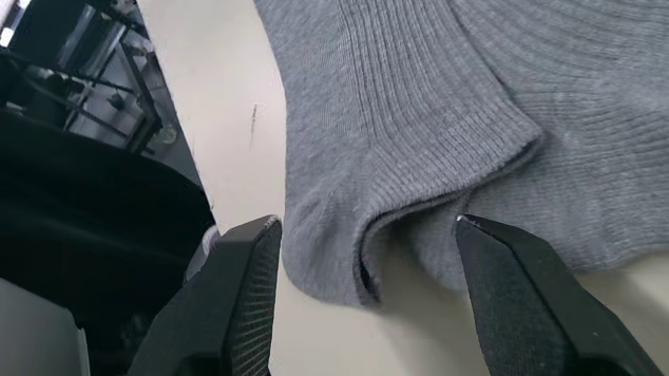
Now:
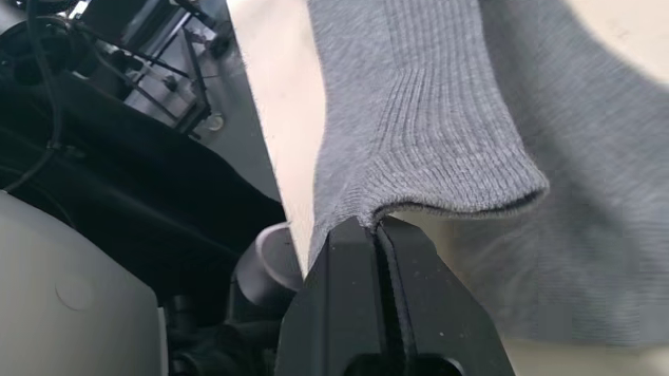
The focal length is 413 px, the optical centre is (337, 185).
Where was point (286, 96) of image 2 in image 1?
[197, 72]
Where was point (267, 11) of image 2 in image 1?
out of view
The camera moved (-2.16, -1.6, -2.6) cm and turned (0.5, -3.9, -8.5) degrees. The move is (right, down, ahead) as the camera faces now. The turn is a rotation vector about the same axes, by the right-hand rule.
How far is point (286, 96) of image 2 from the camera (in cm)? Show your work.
Match in image 1: (197, 72)
Lens distortion: small
Corrected for the turn = (197, 72) rotated by (-0.5, 3.9, 8.5) degrees = (245, 61)
Parallax in x = 245 - 286 = -41 px
Pixels from centre = 245 - 337 = -92 px
Depth = (focal length · move right - pixels from centre · move ahead) / parallax = (413 · (-2.16) - (-92) · (-2.6)) / (-41) = (-892.08 - 239.2) / (-41) = -1131.28 / (-41) = 27.6 cm
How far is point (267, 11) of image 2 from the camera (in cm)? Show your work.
Match in image 1: out of view, so can't triangulate
Estimated depth ≈ 33.8 cm
